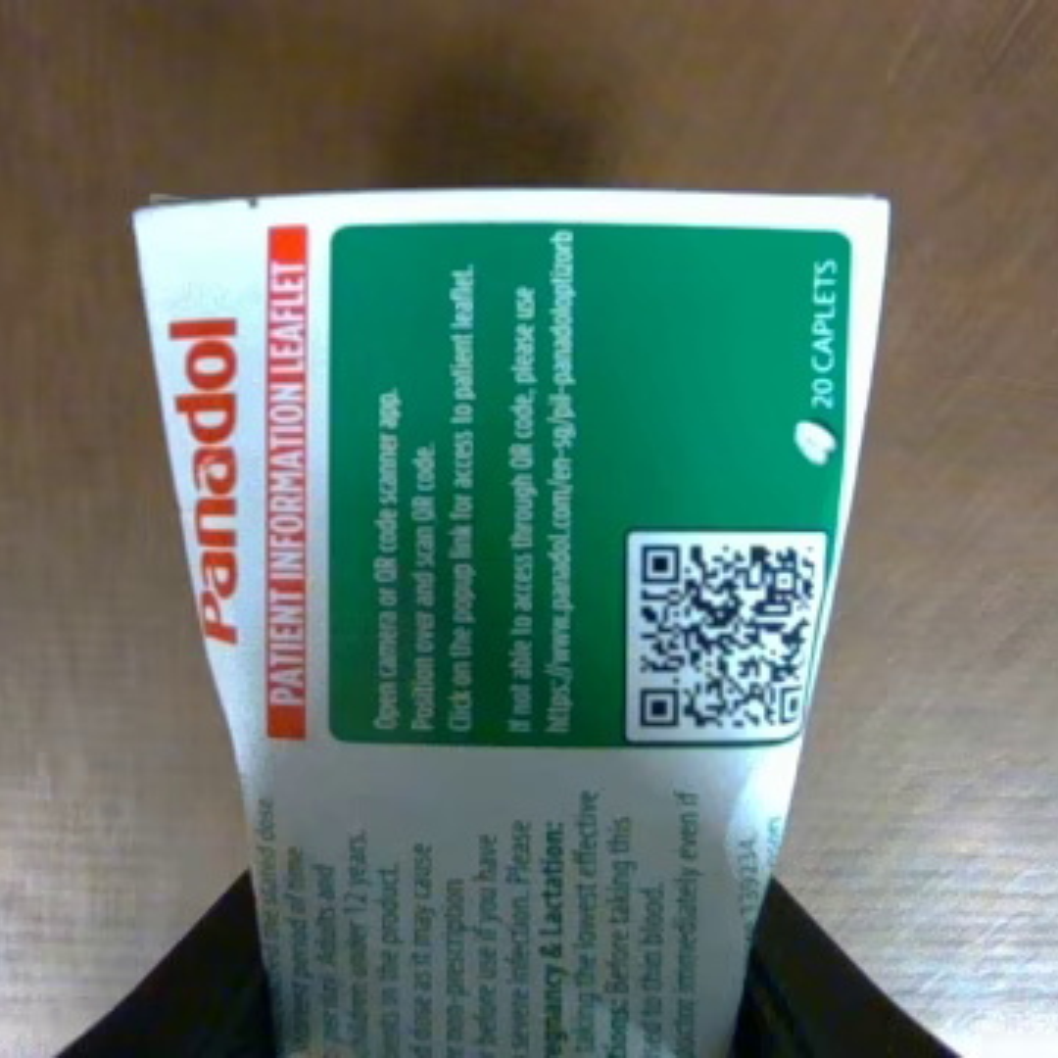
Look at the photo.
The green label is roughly 33 mm across.
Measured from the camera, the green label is 60 mm away.
